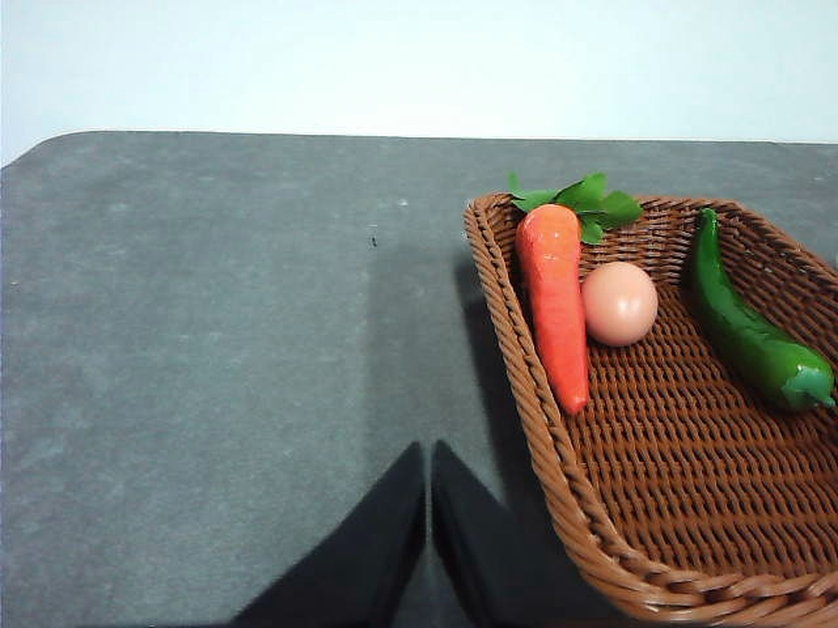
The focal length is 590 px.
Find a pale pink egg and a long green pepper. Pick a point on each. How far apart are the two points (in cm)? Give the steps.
Pale pink egg: at (619, 301), depth ≈ 32.6 cm
Long green pepper: at (754, 336), depth ≈ 31.2 cm
Difference in the image plane ≈ 6.8 cm
Depth difference = 32.6 − 31.2 = 1.4 cm
Straight-line distance = √(difference in the image plane² + depth difference²) = √(6.8² + 1.4²) = 6.9 cm
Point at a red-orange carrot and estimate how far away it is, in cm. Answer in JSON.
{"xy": [555, 296], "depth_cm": 32.5}
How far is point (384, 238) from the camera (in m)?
0.48
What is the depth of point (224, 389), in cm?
31.8
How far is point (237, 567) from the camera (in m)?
0.23
